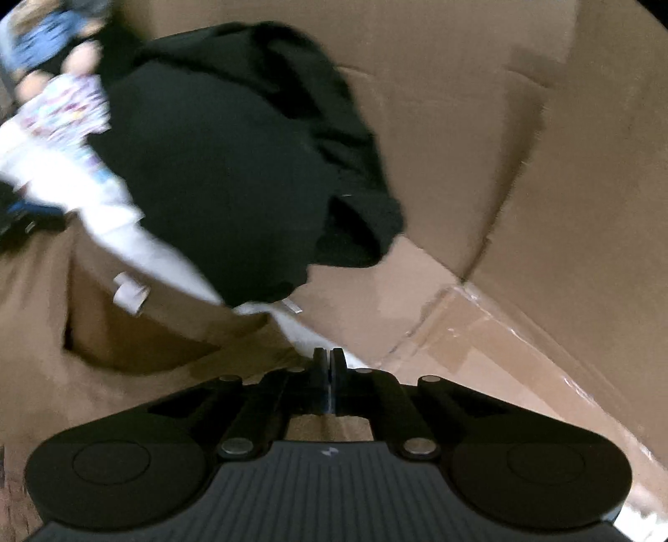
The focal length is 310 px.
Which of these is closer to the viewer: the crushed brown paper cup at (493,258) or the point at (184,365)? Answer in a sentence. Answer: No crushed brown paper cup in view, so I can't say.
depth from camera for the point at (117,180)
Tell me briefly. Answer: Looks like 0.225 m.
From the camera, how far is the point at (532,380)? Tell me briefly. Answer: About 0.180 m from the camera.
What's the range from the camera to the cardboard floor at (479,333)? Tell me briefly. Answer: That's 0.200 m.
